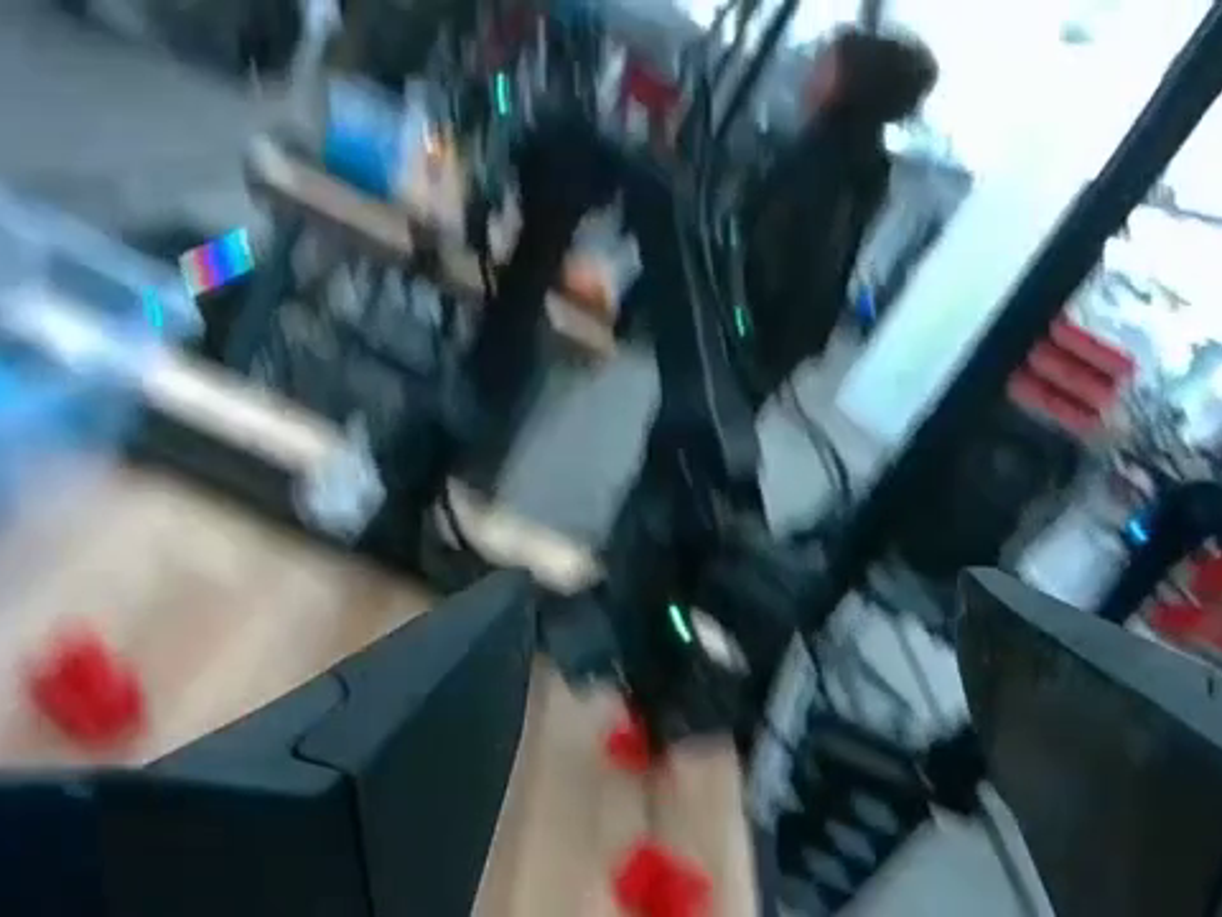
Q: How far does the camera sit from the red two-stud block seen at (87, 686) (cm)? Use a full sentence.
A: In this image, the depth of the red two-stud block seen at (87, 686) is roughly 45.0 centimeters.
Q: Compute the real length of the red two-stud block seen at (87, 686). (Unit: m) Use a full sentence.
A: Tip to tip, the red two-stud block seen at (87, 686) measures about 0.064 meters.
